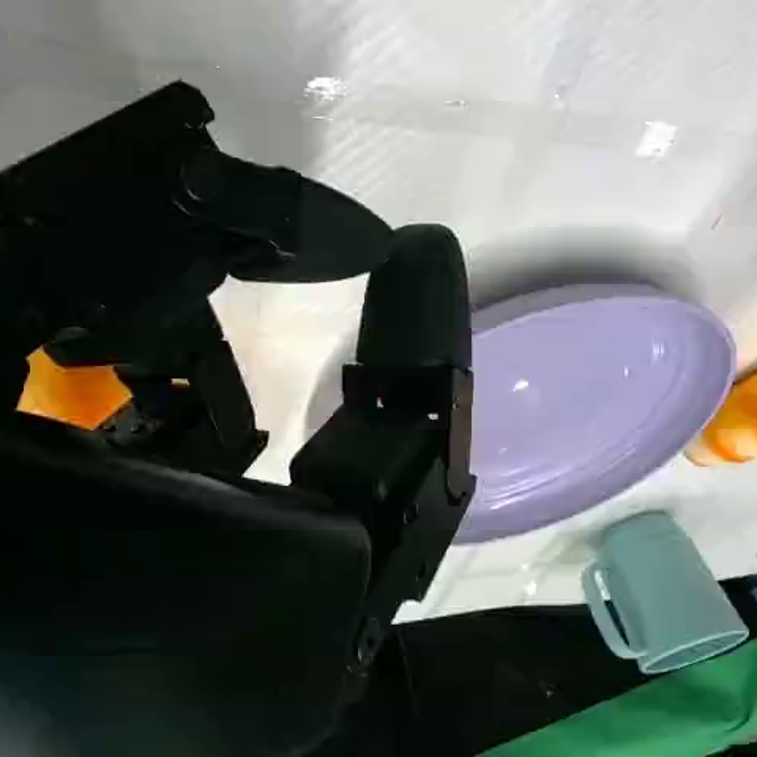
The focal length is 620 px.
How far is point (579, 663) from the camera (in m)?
0.875
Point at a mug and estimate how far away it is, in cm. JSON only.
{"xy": [660, 592], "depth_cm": 41.2}
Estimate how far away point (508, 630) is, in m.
0.865
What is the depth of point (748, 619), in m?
0.999
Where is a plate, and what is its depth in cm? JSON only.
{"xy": [589, 402], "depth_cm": 31.0}
